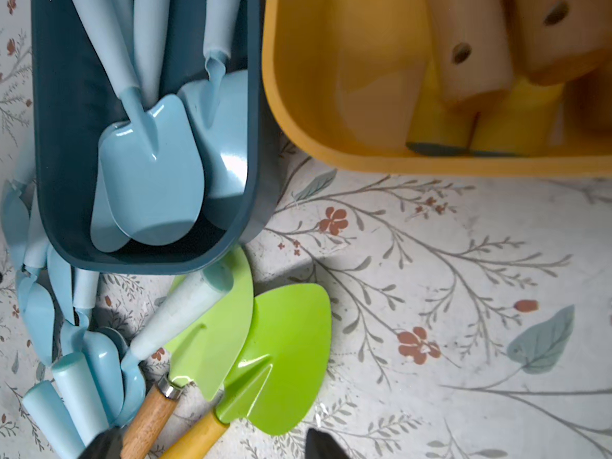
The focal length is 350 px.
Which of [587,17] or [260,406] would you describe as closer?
[587,17]

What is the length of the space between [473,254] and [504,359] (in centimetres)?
4.9

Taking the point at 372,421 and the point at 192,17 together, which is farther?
the point at 192,17

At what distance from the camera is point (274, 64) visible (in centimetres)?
15.6

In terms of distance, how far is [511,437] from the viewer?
0.192m

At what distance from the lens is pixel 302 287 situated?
0.670 feet

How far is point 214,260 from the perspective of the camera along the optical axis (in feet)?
0.542

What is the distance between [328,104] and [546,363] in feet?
0.513

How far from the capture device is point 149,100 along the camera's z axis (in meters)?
0.230

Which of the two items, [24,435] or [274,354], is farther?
[24,435]

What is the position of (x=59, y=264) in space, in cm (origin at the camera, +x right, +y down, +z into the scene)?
(-20.1, 2.6, 24.7)

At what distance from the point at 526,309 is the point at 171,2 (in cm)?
27.8

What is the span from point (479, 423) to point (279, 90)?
0.178m

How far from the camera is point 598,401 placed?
0.606ft

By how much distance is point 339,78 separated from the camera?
0.211 meters

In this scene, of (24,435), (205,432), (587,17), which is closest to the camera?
(587,17)

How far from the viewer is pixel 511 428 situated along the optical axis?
0.630 ft

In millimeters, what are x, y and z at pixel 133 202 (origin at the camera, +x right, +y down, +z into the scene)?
(-111, -17, 209)

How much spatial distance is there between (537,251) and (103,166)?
0.242 metres

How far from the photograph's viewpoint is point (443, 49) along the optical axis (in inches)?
6.10

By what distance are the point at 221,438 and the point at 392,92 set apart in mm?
232

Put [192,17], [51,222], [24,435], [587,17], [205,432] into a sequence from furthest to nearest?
[24,435] > [192,17] > [205,432] > [51,222] > [587,17]

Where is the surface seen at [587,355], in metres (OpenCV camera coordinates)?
(0.118, 0.052, 0.186)
